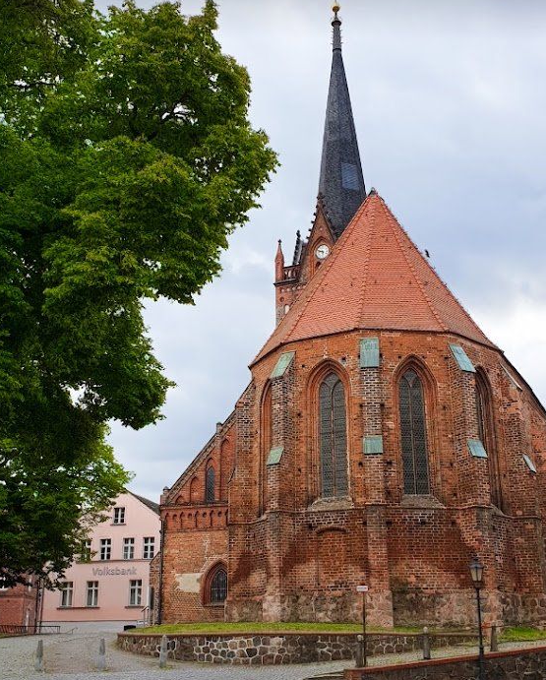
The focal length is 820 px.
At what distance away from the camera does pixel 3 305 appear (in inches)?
474

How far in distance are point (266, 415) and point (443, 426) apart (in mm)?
5812

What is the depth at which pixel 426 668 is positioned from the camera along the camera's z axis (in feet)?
50.3

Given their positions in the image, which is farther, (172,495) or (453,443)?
(172,495)

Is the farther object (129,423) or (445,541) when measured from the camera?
(445,541)

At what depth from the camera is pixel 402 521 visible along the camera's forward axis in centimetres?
2198

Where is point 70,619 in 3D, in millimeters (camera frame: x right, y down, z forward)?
(-12024, 16575, 49317)

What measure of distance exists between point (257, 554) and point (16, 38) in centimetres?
1636

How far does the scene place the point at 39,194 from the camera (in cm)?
1237

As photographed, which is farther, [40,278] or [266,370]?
[266,370]

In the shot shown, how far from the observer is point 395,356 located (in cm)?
2353

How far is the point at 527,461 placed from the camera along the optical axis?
2424 cm

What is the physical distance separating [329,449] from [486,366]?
18.4 ft

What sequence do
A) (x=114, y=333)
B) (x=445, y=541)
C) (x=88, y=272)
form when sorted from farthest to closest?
(x=445, y=541) > (x=114, y=333) > (x=88, y=272)

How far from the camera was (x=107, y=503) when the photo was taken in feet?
101

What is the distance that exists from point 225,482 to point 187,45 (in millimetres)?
20981

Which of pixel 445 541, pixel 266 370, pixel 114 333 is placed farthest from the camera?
pixel 266 370

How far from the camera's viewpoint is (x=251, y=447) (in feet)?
85.6

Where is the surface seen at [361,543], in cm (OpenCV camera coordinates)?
(235, 539, 2192)

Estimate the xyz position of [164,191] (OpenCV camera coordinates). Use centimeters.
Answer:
(-158, -217, 1205)

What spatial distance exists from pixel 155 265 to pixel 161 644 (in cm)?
924

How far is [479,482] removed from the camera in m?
21.9

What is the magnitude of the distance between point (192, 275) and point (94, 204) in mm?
1780
